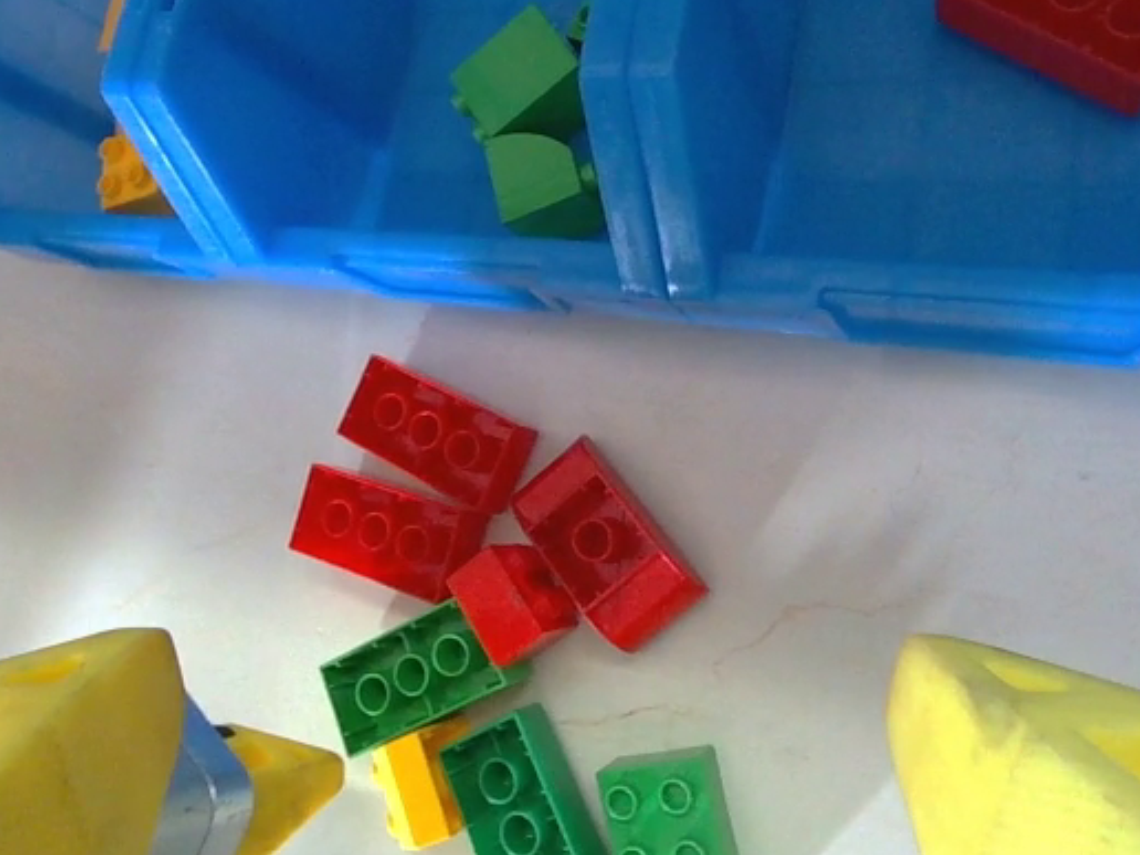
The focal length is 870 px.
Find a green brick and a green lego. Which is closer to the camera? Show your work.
Green brick: pixel (423, 672), depth: about 28.6 cm
Green lego: pixel (663, 800), depth: about 24.1 cm
Depths: 24.1 < 28.6
Answer: green lego
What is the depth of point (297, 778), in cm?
25.3
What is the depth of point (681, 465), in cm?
27.8
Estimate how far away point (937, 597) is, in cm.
24.1
